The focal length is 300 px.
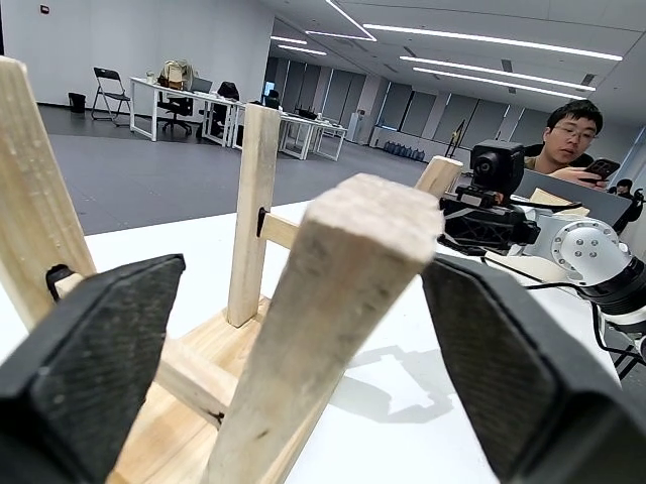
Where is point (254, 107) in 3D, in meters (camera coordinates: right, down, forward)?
(-0.043, -0.099, 0.208)

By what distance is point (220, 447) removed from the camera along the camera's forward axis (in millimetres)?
156

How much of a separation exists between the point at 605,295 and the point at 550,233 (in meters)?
0.093

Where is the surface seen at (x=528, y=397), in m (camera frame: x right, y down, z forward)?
(0.041, 0.029, 0.060)

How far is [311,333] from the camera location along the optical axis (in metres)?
0.091

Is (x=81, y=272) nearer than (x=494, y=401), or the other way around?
(x=494, y=401)

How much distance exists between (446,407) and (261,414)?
27.6 centimetres

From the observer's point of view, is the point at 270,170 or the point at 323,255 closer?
the point at 323,255

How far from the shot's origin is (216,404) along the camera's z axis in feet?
0.554

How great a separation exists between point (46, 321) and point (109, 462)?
0.037 m

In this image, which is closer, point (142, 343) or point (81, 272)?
point (142, 343)

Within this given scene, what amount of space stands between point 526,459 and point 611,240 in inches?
14.82

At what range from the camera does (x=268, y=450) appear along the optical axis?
0.486 ft

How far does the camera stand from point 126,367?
7.5 centimetres

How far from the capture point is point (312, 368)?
0.102 metres

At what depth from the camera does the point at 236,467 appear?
0.156 meters

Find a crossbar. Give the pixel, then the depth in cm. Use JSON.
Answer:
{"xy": [284, 230], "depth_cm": 26.4}

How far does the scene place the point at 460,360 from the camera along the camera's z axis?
0.078 m
